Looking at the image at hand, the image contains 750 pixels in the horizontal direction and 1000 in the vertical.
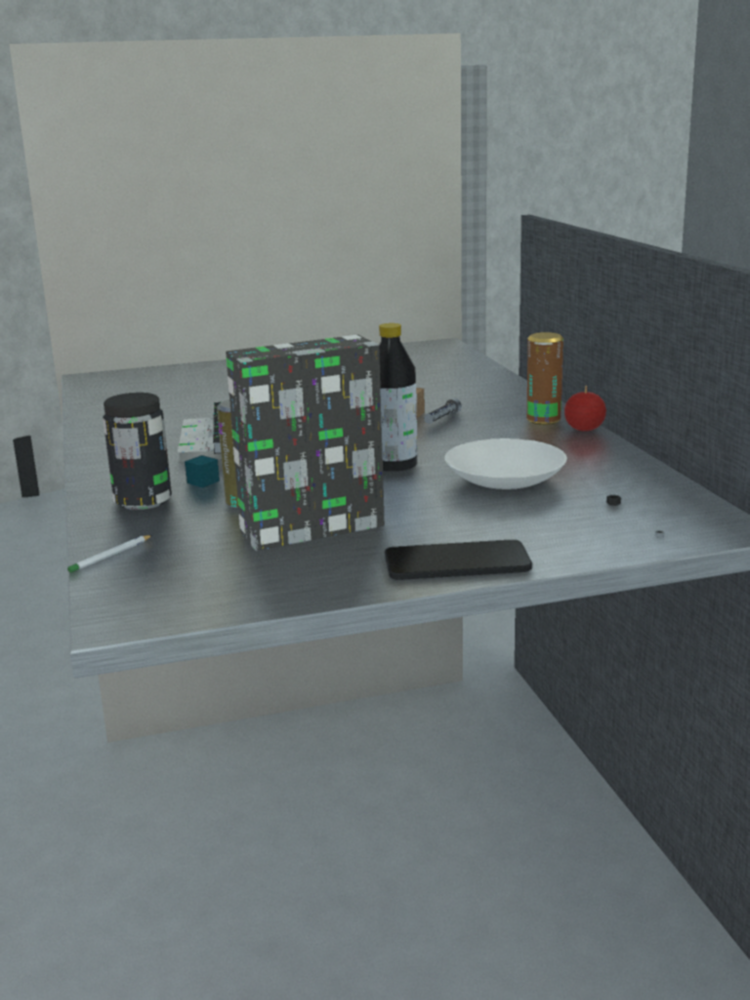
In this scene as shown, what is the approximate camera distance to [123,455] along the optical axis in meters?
1.361

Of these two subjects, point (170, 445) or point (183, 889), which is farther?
point (183, 889)

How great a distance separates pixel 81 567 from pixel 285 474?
0.252 metres

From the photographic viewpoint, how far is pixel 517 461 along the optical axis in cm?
149.5

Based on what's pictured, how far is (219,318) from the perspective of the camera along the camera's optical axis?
211.5 centimetres

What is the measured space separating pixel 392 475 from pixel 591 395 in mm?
350

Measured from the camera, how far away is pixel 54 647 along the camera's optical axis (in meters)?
2.772

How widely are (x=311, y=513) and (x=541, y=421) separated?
0.537 metres

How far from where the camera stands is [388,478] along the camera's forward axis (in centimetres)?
147.3

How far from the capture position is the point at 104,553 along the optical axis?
1246 mm

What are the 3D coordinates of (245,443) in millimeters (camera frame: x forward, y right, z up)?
(1215, -144, 63)

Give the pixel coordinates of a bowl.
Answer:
[505, 462]

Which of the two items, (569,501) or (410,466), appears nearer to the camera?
(569,501)

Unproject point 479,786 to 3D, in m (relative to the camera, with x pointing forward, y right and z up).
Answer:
(2.171, 0.209, -0.572)

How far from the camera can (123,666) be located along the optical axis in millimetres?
1063

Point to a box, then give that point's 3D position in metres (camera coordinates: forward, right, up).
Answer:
(307, 439), at (1.236, -0.077, 0.068)

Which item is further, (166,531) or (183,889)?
(183,889)

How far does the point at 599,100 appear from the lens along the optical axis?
4858 millimetres

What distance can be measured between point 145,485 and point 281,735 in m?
1.124
